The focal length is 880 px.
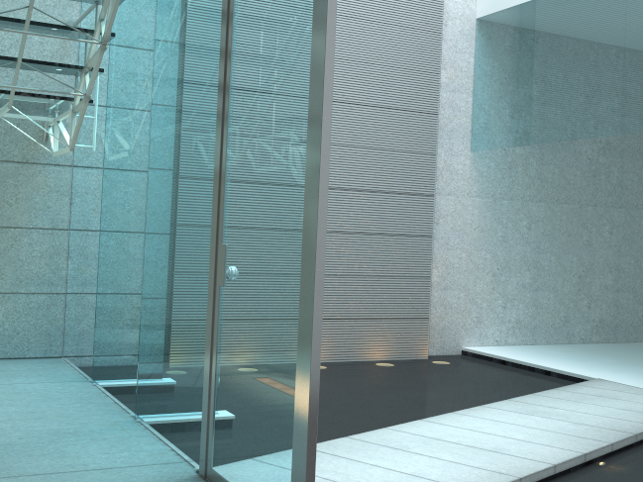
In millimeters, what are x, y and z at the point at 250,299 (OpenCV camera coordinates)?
(-220, 181, 2751)

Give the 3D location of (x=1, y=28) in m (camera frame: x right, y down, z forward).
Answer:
(-1.41, -0.94, 3.93)

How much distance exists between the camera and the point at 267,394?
2.59 metres

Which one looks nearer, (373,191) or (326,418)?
(326,418)

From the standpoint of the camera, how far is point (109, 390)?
4428 mm

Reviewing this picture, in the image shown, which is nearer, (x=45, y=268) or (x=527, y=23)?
(x=45, y=268)

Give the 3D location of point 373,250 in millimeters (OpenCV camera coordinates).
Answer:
(378, 72, 6414)

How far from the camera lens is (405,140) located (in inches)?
256

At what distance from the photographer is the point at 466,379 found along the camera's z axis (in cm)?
575

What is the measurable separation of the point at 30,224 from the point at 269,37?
3336 mm

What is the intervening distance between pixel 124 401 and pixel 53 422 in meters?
0.38

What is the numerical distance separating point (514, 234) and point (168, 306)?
4.27 m

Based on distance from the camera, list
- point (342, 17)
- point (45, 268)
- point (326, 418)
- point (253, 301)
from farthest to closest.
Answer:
1. point (342, 17)
2. point (45, 268)
3. point (326, 418)
4. point (253, 301)

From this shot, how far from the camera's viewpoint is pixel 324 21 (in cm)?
232

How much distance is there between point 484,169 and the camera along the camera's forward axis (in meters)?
7.05

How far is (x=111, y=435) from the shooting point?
3629 millimetres

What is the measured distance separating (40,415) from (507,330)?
13.9 feet

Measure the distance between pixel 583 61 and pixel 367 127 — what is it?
1579 mm

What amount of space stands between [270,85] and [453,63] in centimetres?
449

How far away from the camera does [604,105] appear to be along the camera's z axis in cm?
564

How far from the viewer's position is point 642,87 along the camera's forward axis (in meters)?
5.35

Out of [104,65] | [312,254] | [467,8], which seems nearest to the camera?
[312,254]

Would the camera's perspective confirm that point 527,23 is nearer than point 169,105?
No
